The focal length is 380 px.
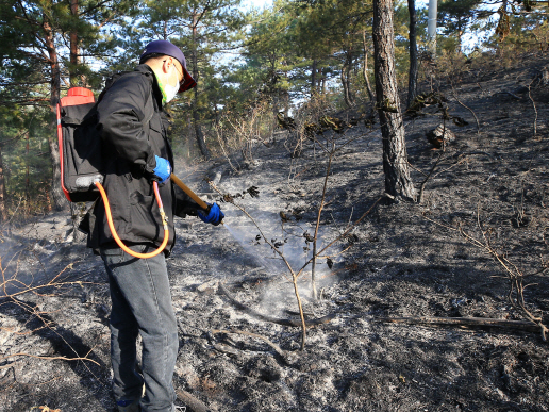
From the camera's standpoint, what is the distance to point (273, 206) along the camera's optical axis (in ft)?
19.9

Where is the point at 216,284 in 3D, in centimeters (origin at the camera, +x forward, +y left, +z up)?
(376, 57, -78)

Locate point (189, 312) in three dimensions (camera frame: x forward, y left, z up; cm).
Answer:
(327, 72, -92)

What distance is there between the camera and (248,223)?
5.57m

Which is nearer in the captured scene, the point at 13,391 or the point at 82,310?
the point at 13,391

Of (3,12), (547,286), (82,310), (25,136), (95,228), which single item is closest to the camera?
(95,228)

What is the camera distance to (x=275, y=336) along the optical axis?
2.79 metres

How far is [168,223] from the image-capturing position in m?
1.95

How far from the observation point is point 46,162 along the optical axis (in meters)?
21.0

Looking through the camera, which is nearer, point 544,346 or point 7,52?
point 544,346

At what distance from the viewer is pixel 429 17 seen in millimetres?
12466

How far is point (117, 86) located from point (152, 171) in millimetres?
409

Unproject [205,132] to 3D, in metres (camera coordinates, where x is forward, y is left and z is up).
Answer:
(20.92, 3.77, 4.06)

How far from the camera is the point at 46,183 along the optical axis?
13669 mm

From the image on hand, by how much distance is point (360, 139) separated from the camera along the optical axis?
8852mm

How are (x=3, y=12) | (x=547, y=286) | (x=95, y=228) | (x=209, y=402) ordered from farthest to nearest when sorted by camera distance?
(x=3, y=12) → (x=547, y=286) → (x=209, y=402) → (x=95, y=228)

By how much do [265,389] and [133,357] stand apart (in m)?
0.77

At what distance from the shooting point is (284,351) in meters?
2.50

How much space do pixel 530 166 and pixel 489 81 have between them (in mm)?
6392

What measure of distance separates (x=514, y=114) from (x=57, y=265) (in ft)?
26.7

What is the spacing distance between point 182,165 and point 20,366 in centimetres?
1313

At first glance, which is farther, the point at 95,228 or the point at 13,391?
the point at 13,391

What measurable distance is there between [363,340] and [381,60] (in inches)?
141
